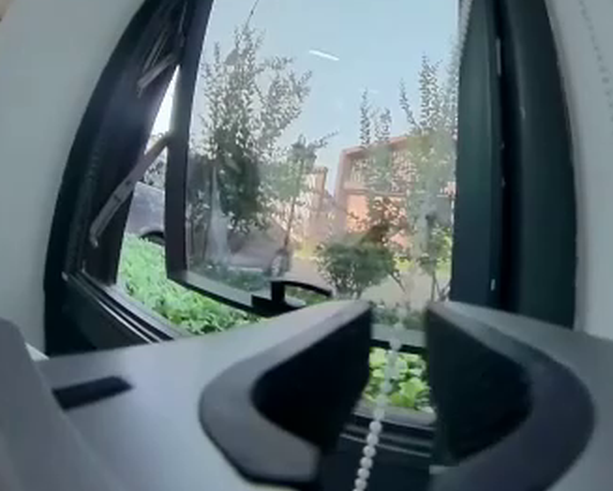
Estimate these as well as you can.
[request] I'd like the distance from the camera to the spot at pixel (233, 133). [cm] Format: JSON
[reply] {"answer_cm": 59.3}
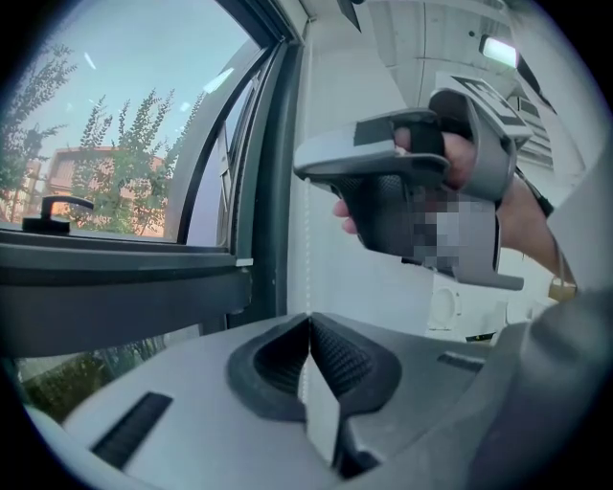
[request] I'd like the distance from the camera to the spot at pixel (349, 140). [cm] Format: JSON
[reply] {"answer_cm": 9.3}
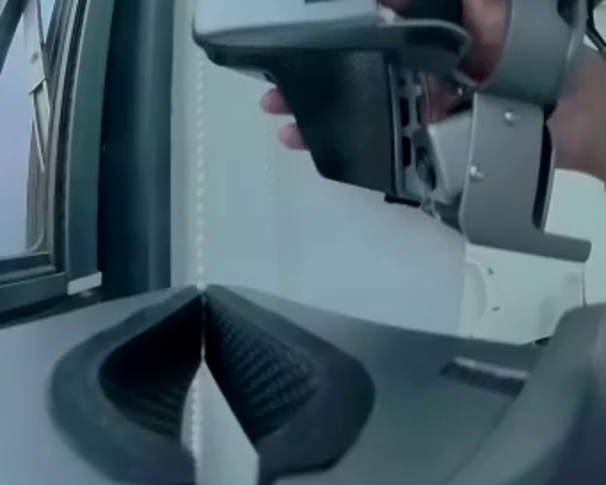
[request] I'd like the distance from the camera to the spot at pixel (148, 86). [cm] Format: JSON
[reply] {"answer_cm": 16.1}
